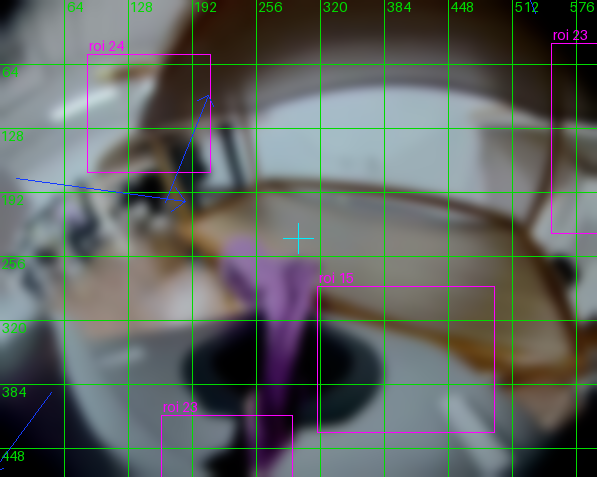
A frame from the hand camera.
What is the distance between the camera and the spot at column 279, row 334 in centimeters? 7.5
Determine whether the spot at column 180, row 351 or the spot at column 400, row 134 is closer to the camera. spot at column 180, row 351
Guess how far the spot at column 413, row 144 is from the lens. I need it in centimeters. 66.8
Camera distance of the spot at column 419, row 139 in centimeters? 63.2
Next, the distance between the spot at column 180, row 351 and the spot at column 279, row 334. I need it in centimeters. 5.0
